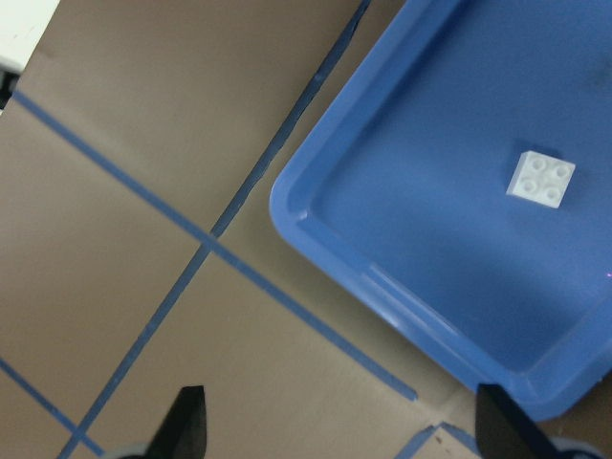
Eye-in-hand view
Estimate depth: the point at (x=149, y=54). About 38.3 centimeters
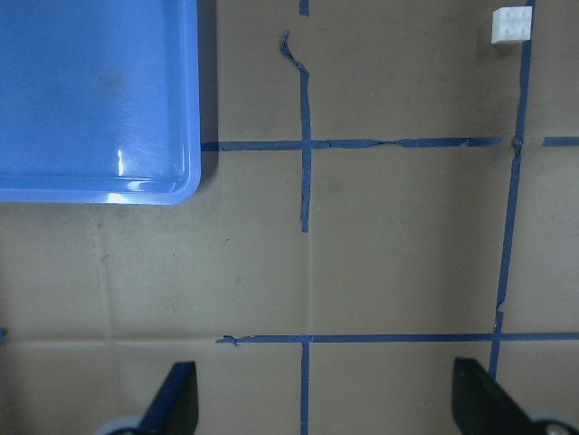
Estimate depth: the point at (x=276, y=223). About 49.5 centimeters
